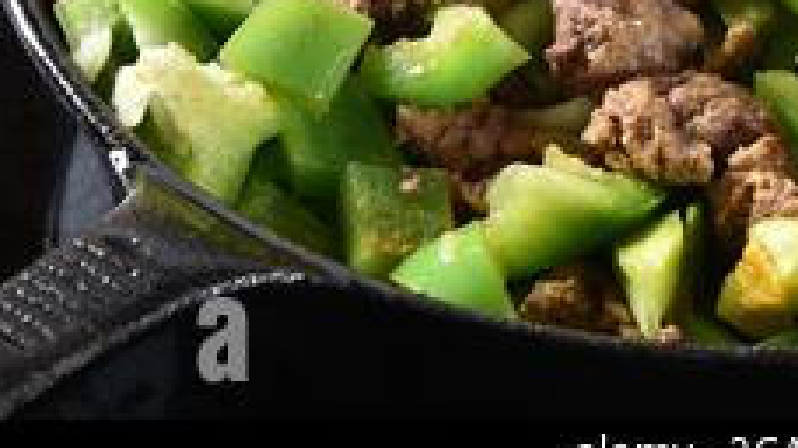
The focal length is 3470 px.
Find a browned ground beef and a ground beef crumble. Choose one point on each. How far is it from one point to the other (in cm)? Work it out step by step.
Browned ground beef: pixel (673, 127), depth ≈ 59.8 cm
Ground beef crumble: pixel (624, 15), depth ≈ 61.2 cm
Difference across the image ≈ 2.1 cm
Depth difference = 61.2 − 59.8 = 1.4 cm
Straight-line distance = √(difference across the image² + depth difference²) = √(2.1² + 1.4²) = 2.5 cm
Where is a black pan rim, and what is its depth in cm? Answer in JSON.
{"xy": [719, 355], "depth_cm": 54.6}
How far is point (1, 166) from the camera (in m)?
0.663
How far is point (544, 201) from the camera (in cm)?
58.5
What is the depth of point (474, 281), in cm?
57.0
